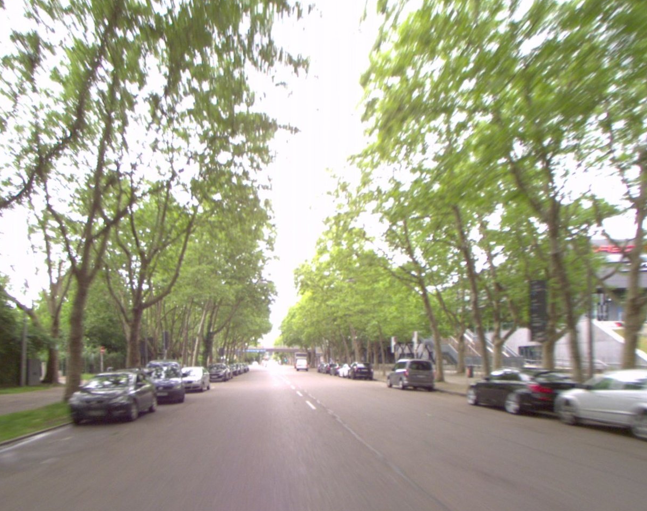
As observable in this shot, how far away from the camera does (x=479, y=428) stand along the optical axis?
1131cm

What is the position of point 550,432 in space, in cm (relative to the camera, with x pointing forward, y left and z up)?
(1097, -501, -395)

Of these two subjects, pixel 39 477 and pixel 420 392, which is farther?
pixel 420 392

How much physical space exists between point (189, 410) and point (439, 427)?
902 centimetres

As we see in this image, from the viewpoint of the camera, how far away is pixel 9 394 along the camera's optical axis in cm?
2169

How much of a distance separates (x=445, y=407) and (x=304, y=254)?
46.7 meters

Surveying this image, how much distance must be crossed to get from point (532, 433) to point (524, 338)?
67.6m

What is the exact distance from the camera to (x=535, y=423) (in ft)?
42.2

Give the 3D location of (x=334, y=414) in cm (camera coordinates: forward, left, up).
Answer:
(1361, -29, -453)

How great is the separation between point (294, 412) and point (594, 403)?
25.2ft

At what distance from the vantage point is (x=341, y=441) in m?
9.12

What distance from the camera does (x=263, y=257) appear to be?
44.9 meters

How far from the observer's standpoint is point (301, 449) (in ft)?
27.3

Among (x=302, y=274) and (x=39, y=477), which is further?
(x=302, y=274)

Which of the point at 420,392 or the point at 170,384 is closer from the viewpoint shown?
the point at 170,384

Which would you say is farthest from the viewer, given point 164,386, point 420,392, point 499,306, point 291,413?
point 499,306

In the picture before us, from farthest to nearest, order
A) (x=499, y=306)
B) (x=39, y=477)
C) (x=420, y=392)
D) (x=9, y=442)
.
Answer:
(x=499, y=306) → (x=420, y=392) → (x=9, y=442) → (x=39, y=477)

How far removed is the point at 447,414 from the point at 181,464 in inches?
350

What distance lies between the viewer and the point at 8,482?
632 centimetres

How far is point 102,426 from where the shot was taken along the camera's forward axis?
12.3 metres

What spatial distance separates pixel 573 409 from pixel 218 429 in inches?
346

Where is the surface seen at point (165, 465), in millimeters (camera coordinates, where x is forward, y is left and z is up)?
(7329, 2631, -3405)

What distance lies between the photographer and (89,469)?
7070 millimetres
